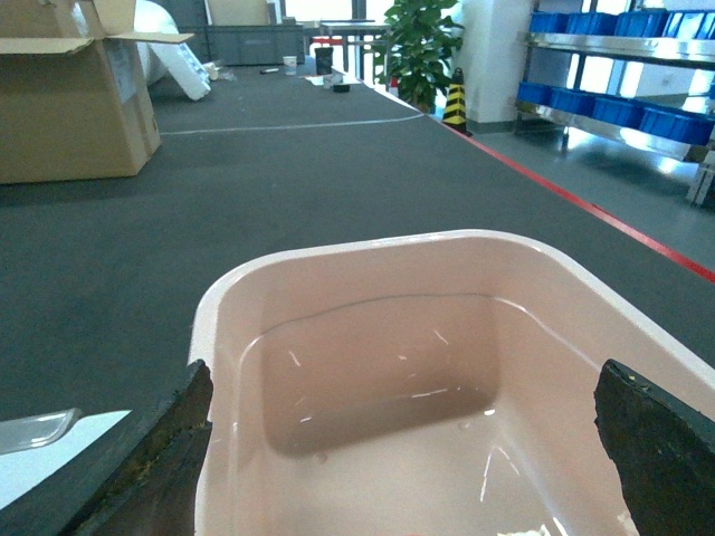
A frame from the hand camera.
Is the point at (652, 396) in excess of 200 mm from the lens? Nope
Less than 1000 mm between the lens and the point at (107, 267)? Yep
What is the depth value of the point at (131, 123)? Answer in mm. Roughly 898 mm.
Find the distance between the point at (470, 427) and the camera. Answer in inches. Around 13.9 in.
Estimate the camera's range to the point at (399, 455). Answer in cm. It's roughly 33.5 cm from the lens.
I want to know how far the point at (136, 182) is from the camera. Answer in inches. 34.3 in.
